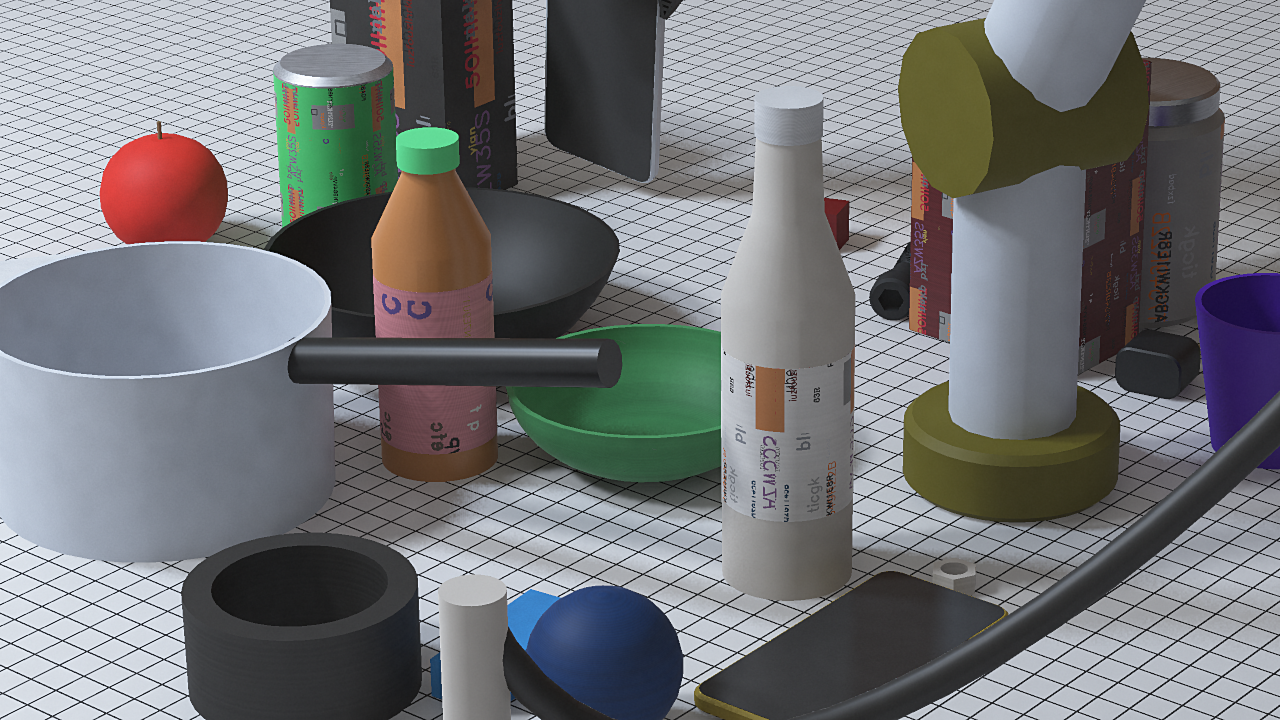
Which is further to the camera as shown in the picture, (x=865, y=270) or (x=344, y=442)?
(x=865, y=270)

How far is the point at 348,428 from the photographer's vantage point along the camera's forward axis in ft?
5.71

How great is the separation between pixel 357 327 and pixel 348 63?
208 millimetres

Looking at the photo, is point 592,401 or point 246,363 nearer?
point 246,363

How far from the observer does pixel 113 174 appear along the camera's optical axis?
6.343ft

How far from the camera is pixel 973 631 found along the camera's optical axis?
59.66 inches

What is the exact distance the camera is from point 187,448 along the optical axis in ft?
5.20

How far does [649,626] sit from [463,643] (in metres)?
0.30

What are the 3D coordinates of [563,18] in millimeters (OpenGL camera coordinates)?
(-44, 197, -1981)

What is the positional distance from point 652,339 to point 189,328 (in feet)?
0.77

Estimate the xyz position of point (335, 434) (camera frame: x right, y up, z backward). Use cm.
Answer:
(-15.3, -3.8, -173.4)

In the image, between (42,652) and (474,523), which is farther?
(474,523)

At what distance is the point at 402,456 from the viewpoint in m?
1.68

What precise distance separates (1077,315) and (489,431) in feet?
0.96

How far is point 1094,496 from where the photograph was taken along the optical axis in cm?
163.9

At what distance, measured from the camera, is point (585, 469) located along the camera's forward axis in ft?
5.44

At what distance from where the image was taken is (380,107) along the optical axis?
6.182 feet
